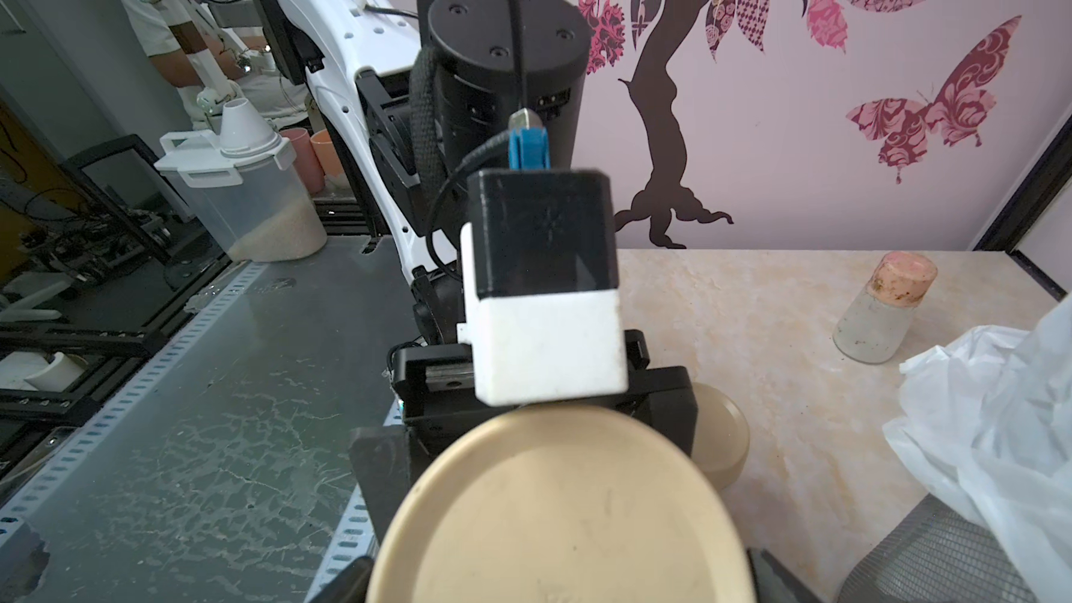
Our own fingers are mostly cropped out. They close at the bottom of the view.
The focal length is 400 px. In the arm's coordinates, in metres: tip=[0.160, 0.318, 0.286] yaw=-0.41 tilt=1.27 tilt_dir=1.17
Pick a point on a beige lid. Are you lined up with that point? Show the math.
Beige lid: at (563, 584)
Going straight down, the gripper lands at: (565, 577)
Offset right in the picture ≈ -0.001 m
Offset up in the picture ≈ -0.006 m
Picture right, in the arm's axes = (cos(yaw), sin(yaw)) = (cos(-0.41), sin(-0.41)) = (0.917, -0.399)
Picture up, in the arm's axes = (-sin(yaw), cos(yaw)) = (0.399, 0.917)
Move = offset right × picture right + offset up × picture up = -0.001 × (0.917, -0.399) + (-0.006) × (0.399, 0.917) = (-0.003, -0.005) m
Target = tip + move = (0.160, 0.318) + (-0.003, -0.005) = (0.157, 0.313) m
Length of the move = √((-0.003)² + (-0.005)²) = 0.006 m
Lined up (within 0.02 m)? 0.006 < 0.02, so yes
